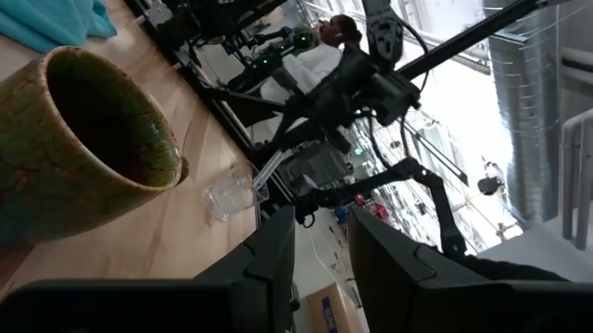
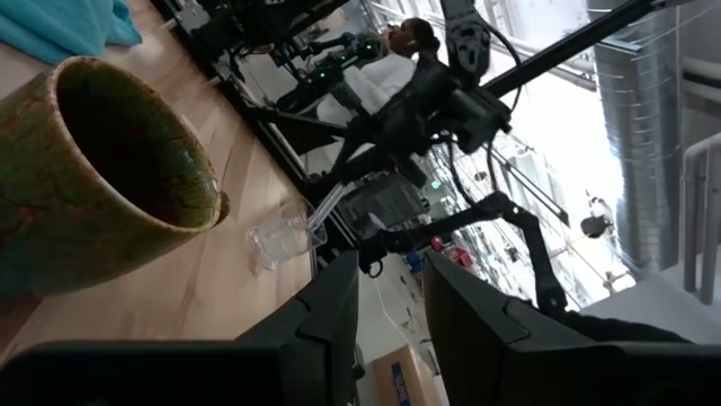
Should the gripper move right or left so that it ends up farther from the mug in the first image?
right

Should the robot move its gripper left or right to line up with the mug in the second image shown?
left

